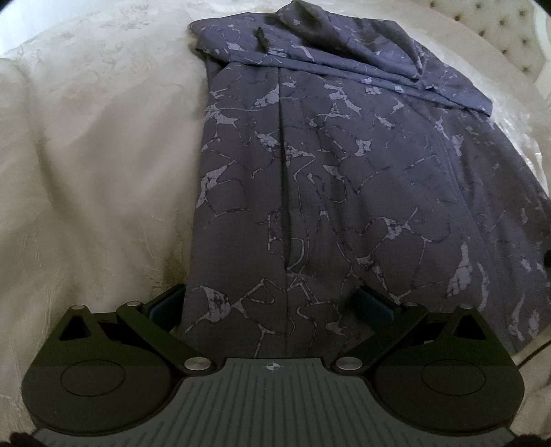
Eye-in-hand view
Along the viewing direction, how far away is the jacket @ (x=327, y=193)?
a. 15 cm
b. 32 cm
a.
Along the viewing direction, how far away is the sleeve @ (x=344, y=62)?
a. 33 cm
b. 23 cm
b.
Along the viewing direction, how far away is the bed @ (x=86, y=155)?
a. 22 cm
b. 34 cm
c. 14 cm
c.
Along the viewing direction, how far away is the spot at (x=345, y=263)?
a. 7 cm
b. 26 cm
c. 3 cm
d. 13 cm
d.
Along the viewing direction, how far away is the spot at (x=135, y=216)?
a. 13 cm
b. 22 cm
a.
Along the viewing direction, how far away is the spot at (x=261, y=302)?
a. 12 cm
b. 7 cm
a.
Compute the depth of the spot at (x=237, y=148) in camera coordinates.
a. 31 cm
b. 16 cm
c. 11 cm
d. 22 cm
b.
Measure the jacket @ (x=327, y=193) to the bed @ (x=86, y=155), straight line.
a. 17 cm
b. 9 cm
a.
